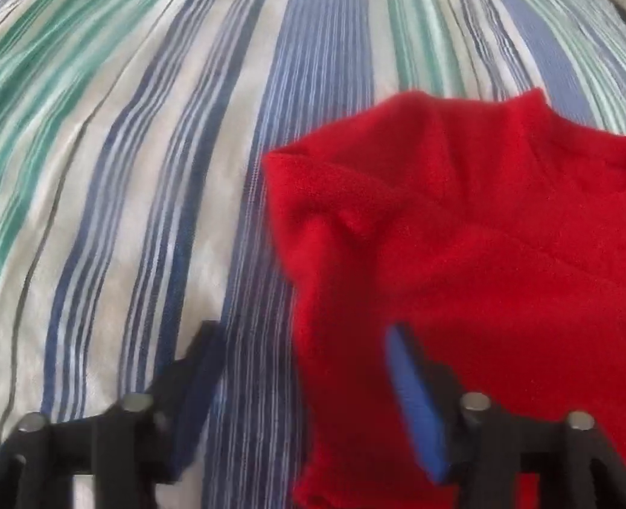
i need the depth for pixel (76, 55)
(Unit: inches) Format: JSON

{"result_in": 5.6}

Depth of pixel (192, 21) from the viewer in inches? Format: JSON

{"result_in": 6.6}

what depth is pixel (11, 356) at
(Unit: inches) Format: JSON

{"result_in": 3.6}

How far is pixel (94, 89) from where the picture was taken in inches? Format: JSON

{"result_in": 5.4}

In the actual world, pixel (279, 343) is how far from pixel (94, 89) in inches? Format: JSON

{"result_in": 5.4}

What's the length of the vector from pixel (192, 21) to pixel (76, 55) in inches? Format: JSON

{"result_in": 2.6}

Measure how far pixel (63, 139) and pixel (11, 356) are from each other. (Unit: inches) Format: JSON

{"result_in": 3.5}

What distance is pixel (63, 139) from the camera at in inches? Format: JSON

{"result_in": 4.8}

